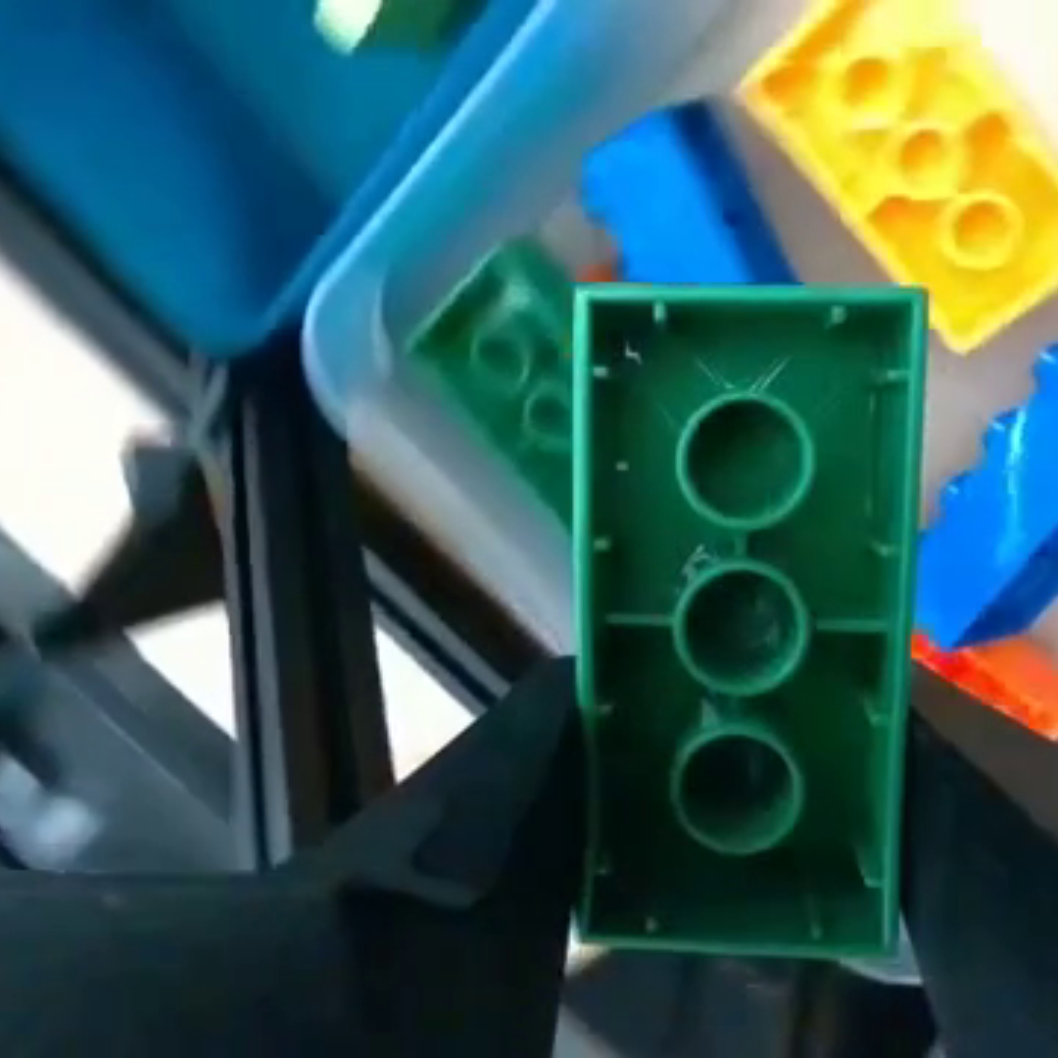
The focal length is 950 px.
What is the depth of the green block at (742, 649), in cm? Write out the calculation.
Actual span ≈ 6.1 cm
Edges: (737, 949), (750, 285)
Span in pixels = √((750 - 737)² + (949 - 285)²) = 664 px
Distance from the camera = focal length · actual span / span in pixels = 950 · 6.1 / 664 = 8.7 cm
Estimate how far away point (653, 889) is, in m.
0.094
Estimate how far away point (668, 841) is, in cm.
9.4
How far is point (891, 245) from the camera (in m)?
0.170
